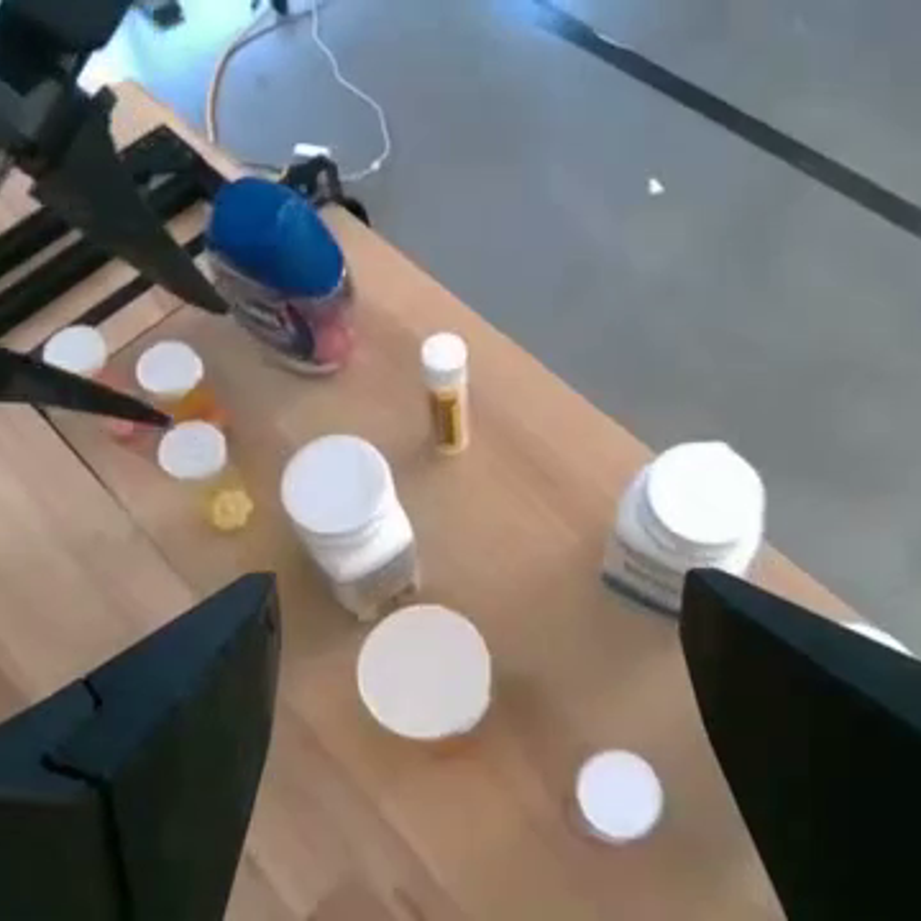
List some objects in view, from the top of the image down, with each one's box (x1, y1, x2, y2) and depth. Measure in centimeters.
- bottle with white cap: [41, 325, 136, 437], 35.7 cm
- bottle with white cap: [422, 333, 468, 455], 32.5 cm
- bottle with white cap: [136, 340, 223, 425], 35.0 cm
- bottle with white cap: [156, 422, 253, 532], 33.5 cm
- bottle with white cap: [281, 435, 420, 622], 29.1 cm
- bottle with white cap: [604, 443, 765, 614], 27.6 cm
- bottle with white cap: [356, 604, 491, 744], 27.6 cm
- bottle with white cap: [576, 750, 663, 844], 25.9 cm

